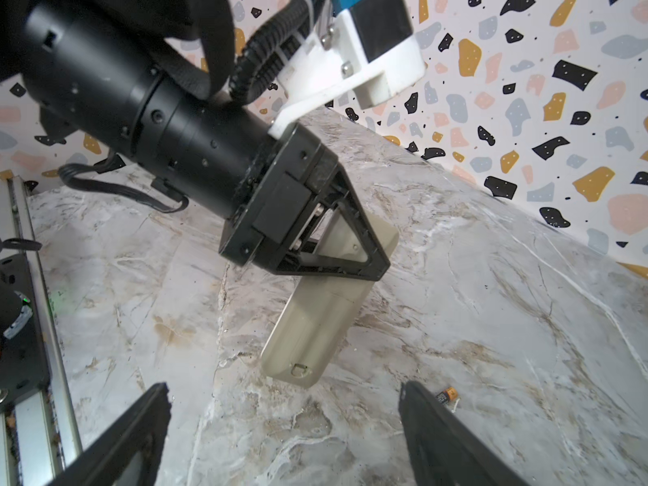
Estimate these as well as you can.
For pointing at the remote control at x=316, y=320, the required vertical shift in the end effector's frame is down.
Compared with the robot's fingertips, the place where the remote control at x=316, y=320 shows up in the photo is higher.
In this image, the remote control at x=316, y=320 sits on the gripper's right.
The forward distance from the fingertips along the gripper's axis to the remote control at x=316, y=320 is 8.0 centimetres.
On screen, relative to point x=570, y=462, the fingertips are higher.
